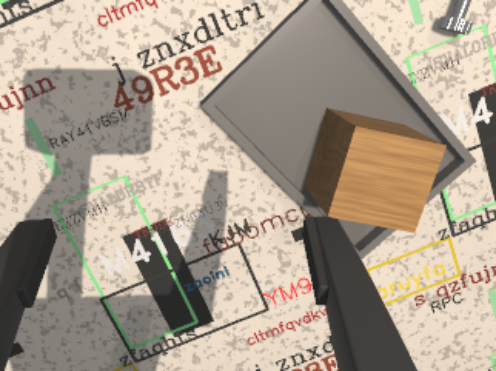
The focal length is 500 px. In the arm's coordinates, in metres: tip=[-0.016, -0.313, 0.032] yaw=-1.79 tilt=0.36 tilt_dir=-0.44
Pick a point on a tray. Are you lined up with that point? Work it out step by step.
Tray: at (311, 82)
Where the gripper would land: (176, 121)
Error right in the image ≈ 0.067 m
Error up in the image ≈ 0.018 m
Image right, in the arm's axes = (cos(yaw), sin(yaw)) = (cos(-1.79), sin(-1.79)) = (-0.217, -0.976)
Image up, in the arm's axes = (-sin(yaw), cos(yaw)) = (0.976, -0.217)
Move = error right · image right + error up · image up = 0.067 · (-0.217, -0.976) + 0.018 · (0.976, -0.217) = (0.003, -0.069) m
Target = tip + move = (-0.016, -0.313) + (0.003, -0.069) = (-0.013, -0.382) m
Distance to move = √(0.003² + (-0.069)²) = 0.069 m
Lined up (within 0.02 m)? 0.069 ≥ 0.02, so no
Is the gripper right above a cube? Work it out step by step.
Cube: at (372, 170)
Where the gripper would land: (176, 121)
Error right in the image ≈ 0.083 m
Error up in the image ≈ -0.014 m
Image right, in the arm's axes = (cos(yaw), sin(yaw)) = (cos(-1.79), sin(-1.79)) = (-0.217, -0.976)
Image up, in the arm's axes = (-sin(yaw), cos(yaw)) = (0.976, -0.217)
Move = error right · image right + error up · image up = 0.083 · (-0.217, -0.976) + (-0.014) · (0.976, -0.217) = (-0.032, -0.078) m
Target = tip + move = (-0.016, -0.313) + (-0.032, -0.078) = (-0.048, -0.391) m
Distance to move = √((-0.032)² + (-0.078)²) = 0.084 m
Lined up (within 0.02 m)? 0.084 ≥ 0.02, so no
